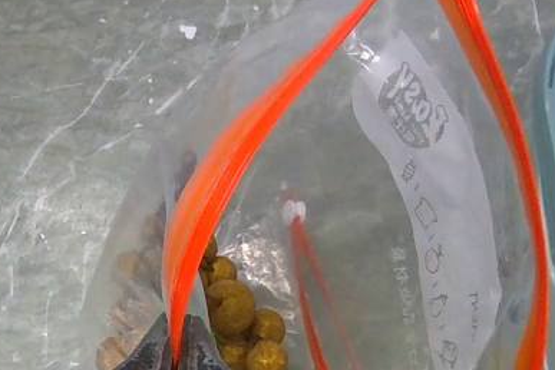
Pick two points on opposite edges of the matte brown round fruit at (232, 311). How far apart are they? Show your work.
Real size ~ 2.9 cm
Opposite edges: (227, 279), (236, 336)
Size in the image = sqrt((236 - 227)**2 + (336 - 279)**2) = 58 px
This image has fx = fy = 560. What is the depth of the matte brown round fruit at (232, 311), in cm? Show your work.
Depth = focal length * real size / size in the image = 560 * 2.9 / 58 = 28.0 cm
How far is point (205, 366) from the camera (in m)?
0.10
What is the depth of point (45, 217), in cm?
37.1
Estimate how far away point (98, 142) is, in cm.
38.4
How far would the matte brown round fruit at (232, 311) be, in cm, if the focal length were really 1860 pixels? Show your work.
Depth = focal length * real size / size in the image = 1860 * 2.9 / 58 = 93.0 cm
